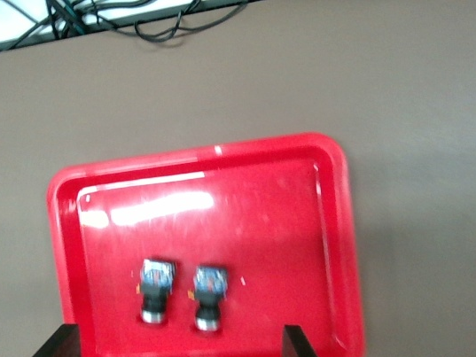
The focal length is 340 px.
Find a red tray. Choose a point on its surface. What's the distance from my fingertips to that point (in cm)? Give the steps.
Where the fingertips would meet: at (181, 346), depth ≈ 16.4 cm
Red tray: at (289, 203), depth ≈ 38.6 cm
Forward = object depth − fingertip depth = 38.6 − 16.4 = 22.2 cm
Right of the fingertips ≈ 10.7 cm
Down from the fingertips ≈ -7.7 cm
Distance = √(forward² + right² + down²) = √(22.2² + 10.7² + (-7.7)²) = 25.8 cm
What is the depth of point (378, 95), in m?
0.37
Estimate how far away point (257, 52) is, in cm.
38.2
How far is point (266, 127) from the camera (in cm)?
38.5
